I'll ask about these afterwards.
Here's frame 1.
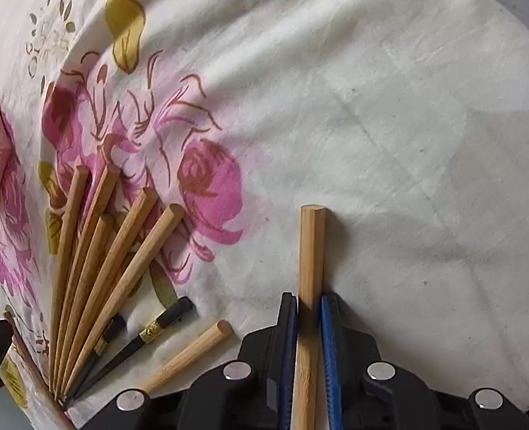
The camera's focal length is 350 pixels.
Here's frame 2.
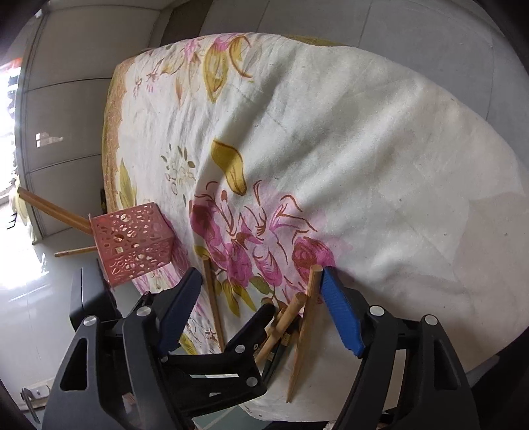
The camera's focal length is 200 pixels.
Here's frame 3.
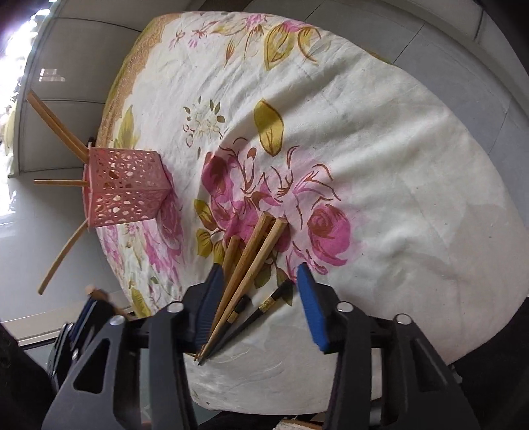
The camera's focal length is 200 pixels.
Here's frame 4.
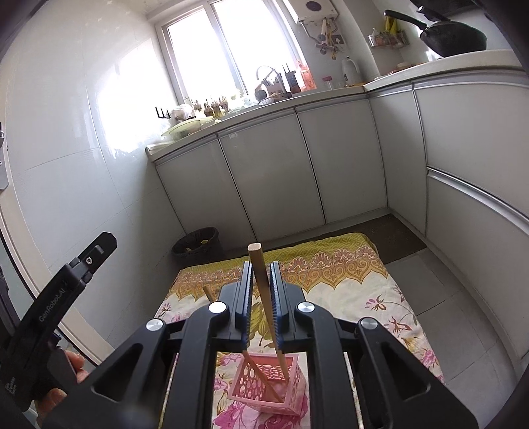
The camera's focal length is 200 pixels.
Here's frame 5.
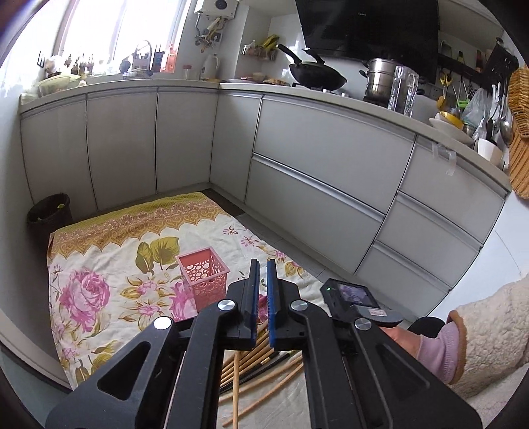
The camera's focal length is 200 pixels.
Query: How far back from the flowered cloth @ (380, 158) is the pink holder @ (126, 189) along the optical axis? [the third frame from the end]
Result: My estimate is 7.5 cm.
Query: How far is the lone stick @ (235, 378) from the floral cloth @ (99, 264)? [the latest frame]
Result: Looks like 41.7 cm.
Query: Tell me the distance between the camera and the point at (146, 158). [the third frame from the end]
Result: That's 22.5 cm.
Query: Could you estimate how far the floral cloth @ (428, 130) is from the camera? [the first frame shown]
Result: 9.6 cm, roughly.
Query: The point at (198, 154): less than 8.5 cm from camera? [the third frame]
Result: no
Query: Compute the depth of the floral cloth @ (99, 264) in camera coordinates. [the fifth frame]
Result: 37.6 cm.
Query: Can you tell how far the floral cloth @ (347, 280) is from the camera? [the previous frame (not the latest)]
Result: Approximately 41.7 cm.
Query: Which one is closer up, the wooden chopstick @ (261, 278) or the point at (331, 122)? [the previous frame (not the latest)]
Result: The wooden chopstick @ (261, 278) is closest.
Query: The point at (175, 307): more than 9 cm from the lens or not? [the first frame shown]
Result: yes
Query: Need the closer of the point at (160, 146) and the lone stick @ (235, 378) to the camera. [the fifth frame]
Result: The lone stick @ (235, 378) is closer to the camera.
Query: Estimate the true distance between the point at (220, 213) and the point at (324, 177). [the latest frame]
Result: Estimated: 45.6 cm.
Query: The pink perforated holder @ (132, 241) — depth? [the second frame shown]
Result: Approximately 20.7 cm.
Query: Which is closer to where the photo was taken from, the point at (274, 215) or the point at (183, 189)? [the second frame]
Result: The point at (274, 215) is nearer.
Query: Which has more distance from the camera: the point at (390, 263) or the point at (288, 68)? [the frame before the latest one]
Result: I think the point at (288, 68).
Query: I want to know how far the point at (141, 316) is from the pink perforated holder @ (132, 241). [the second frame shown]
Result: Best guess: 16.9 cm.
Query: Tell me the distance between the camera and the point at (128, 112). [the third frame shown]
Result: 30.1 cm, roughly.
